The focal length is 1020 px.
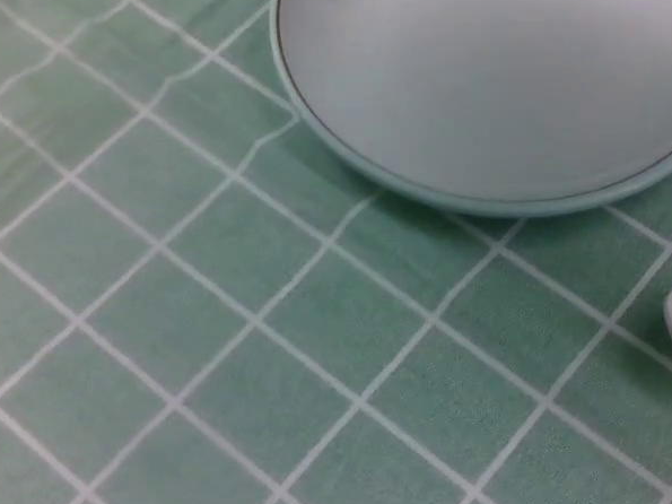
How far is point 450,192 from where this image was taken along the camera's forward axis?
0.362 metres

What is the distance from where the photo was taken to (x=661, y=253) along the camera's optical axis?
14.35 inches

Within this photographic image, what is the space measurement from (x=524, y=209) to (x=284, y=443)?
0.115 metres

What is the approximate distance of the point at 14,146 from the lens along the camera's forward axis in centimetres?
40.5

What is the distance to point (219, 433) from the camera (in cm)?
34.1

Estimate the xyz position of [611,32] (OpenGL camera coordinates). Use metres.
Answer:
(0.110, 0.087, -0.404)

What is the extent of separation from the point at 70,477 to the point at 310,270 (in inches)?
4.18

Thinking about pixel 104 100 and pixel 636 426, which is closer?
pixel 636 426

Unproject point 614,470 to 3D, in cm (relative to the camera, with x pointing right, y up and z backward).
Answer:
(9.0, -7.1, -32.6)

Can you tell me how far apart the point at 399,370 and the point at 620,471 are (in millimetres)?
80

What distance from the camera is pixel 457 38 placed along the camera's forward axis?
409 mm

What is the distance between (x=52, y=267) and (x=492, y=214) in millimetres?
159

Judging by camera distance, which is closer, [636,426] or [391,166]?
[636,426]

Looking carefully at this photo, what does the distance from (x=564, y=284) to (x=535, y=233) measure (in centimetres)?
2.3

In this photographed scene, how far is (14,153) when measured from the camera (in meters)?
0.404

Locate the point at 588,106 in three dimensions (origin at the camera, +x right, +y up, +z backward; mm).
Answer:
(96, 55, -386)

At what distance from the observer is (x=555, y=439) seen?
13.09 inches

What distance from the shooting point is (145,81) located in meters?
0.417

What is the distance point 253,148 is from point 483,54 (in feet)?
0.323

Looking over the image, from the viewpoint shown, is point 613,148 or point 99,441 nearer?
point 99,441

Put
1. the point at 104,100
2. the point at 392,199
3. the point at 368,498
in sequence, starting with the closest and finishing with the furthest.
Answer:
the point at 368,498, the point at 392,199, the point at 104,100

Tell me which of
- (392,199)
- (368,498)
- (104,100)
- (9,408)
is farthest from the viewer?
(104,100)

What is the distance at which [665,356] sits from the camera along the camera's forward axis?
34.5 cm
